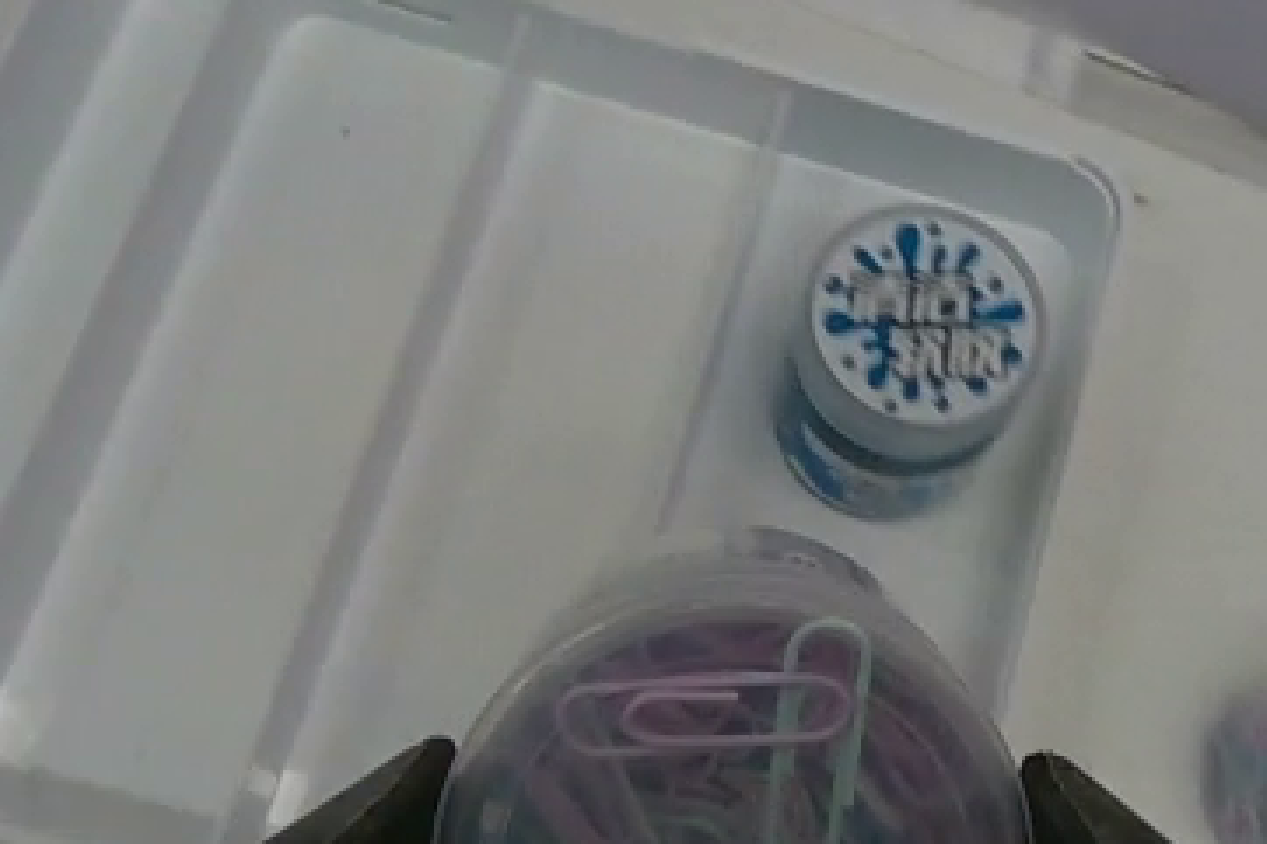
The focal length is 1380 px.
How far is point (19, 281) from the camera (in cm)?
39.7
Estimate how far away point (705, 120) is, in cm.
42.6
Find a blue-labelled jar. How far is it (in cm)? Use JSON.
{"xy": [918, 348], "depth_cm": 34.6}
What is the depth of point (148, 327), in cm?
39.6
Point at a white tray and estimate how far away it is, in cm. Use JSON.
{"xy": [187, 506], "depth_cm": 38.5}
